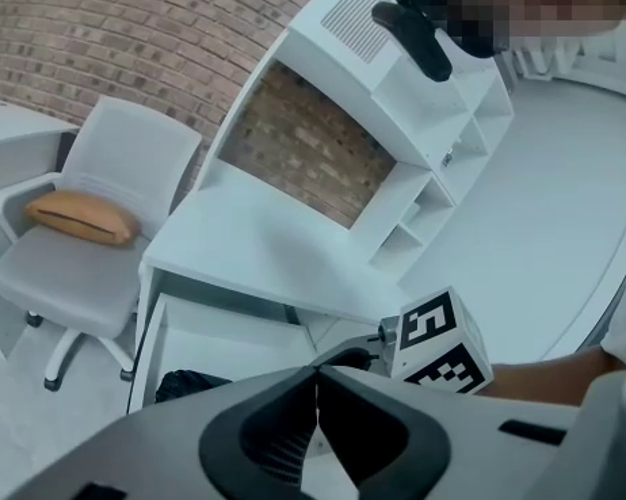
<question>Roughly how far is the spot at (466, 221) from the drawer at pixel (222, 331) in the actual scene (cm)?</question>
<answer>Approx. 129.9 cm.</answer>
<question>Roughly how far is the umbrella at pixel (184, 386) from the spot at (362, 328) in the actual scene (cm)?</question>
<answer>Approx. 39.4 cm.</answer>
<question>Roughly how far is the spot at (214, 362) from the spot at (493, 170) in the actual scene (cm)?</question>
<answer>Approx. 161.8 cm.</answer>
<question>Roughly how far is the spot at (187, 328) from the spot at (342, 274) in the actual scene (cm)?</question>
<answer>Approx. 43.3 cm.</answer>
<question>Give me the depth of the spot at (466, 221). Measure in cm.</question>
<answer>Approx. 102.7 cm.</answer>
